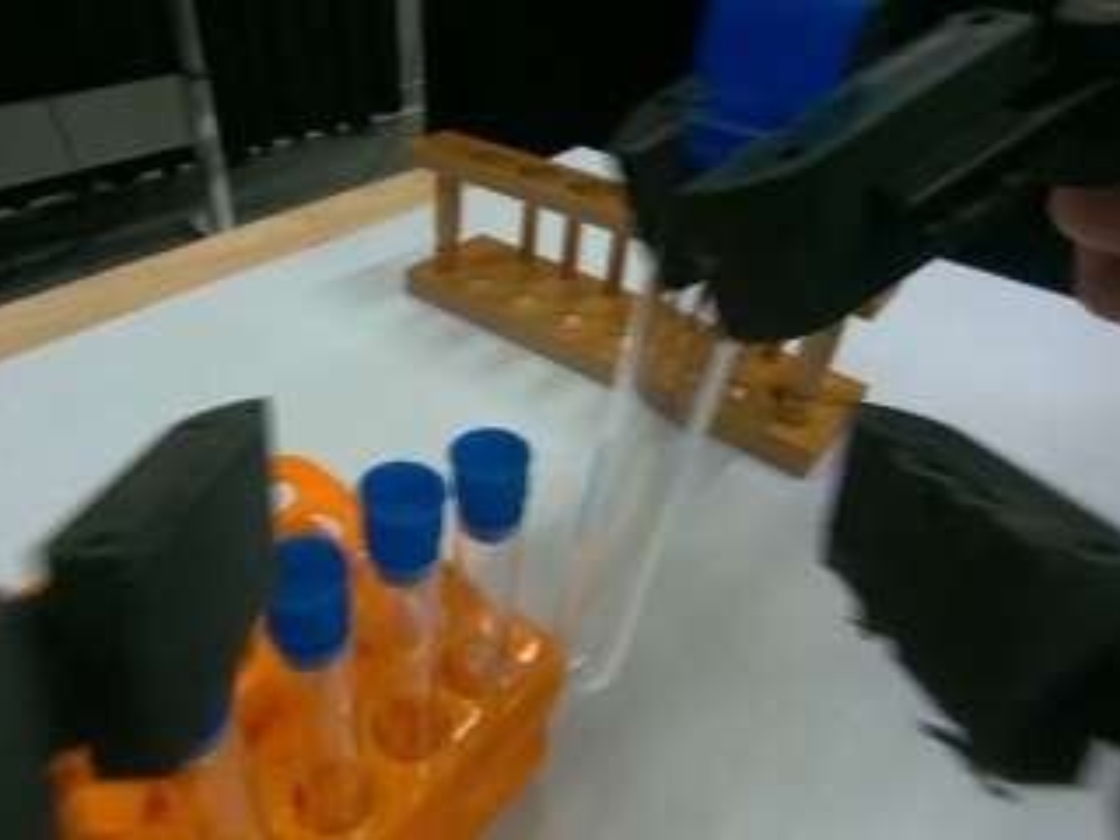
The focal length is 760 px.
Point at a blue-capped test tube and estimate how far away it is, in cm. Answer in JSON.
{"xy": [491, 449], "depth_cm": 15.0}
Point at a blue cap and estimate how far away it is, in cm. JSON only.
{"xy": [404, 488], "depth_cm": 13.7}
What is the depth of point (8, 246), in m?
1.83
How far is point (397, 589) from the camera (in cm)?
14.2
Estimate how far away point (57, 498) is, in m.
0.30
